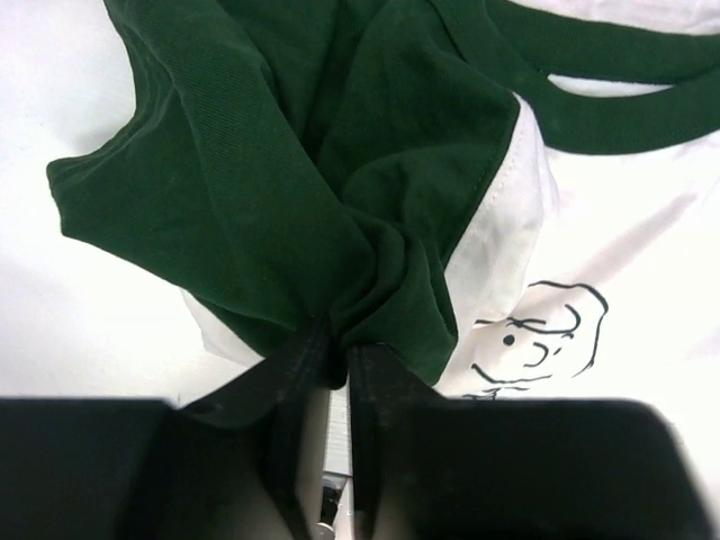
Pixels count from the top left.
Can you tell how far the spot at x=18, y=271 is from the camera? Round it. 23 cm
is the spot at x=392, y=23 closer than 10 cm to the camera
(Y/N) N
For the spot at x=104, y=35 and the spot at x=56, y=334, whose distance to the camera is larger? the spot at x=56, y=334
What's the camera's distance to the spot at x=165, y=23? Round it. 14 cm
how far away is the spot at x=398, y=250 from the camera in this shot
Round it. 14 cm
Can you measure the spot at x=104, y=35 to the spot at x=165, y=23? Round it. 8 cm
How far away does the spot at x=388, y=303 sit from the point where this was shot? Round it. 13 cm
